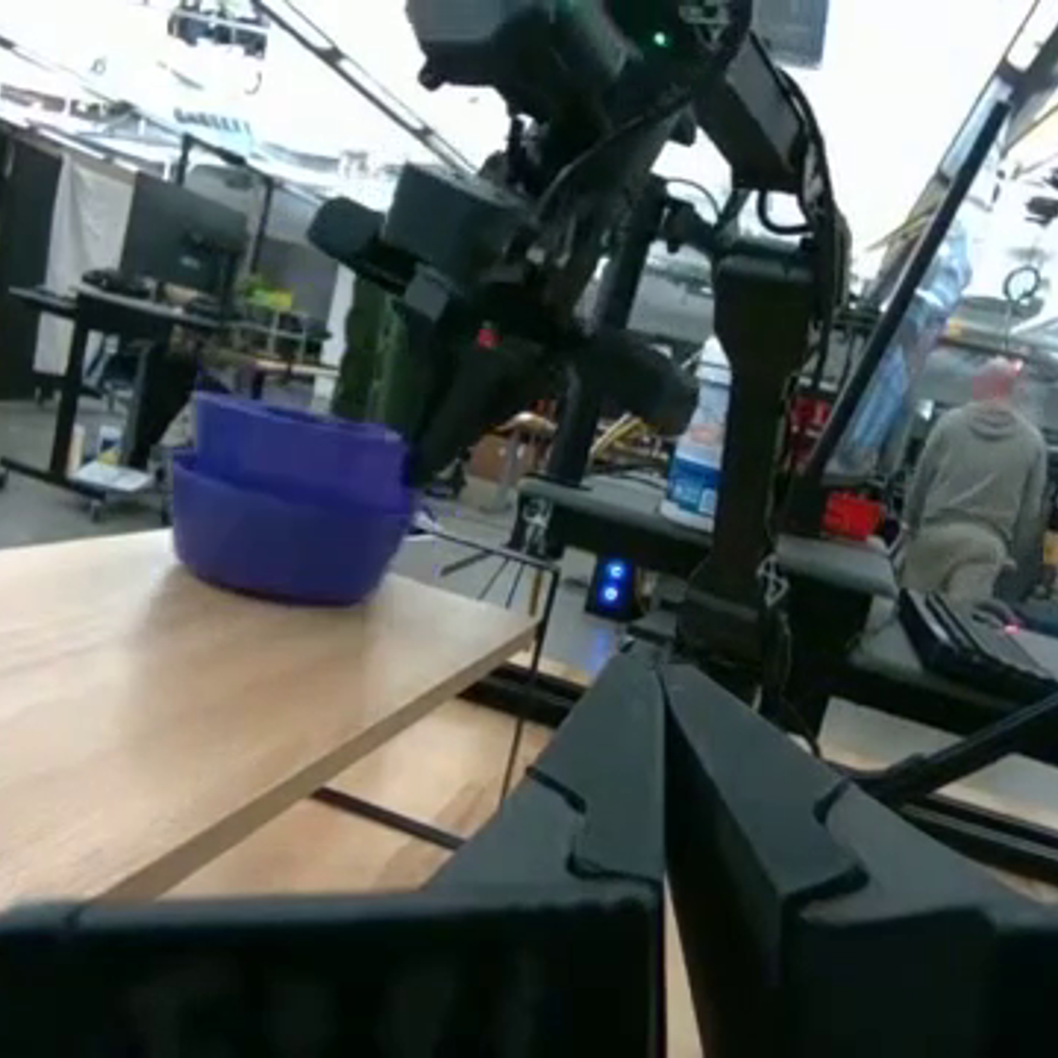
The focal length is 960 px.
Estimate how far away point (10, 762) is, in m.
0.25
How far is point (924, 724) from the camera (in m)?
0.95
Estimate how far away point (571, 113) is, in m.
0.38
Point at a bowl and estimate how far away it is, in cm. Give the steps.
Location: (283, 545)
Edge pixels: (174, 516), (393, 556)
Apparent size = √((393 − 174)² + (556 − 516)²) = 223 px
Physical size ≈ 10.1 cm
Depth = focal length × physical size ÷ apparent size = 960 × 10.1 ÷ 223 = 43.5 cm
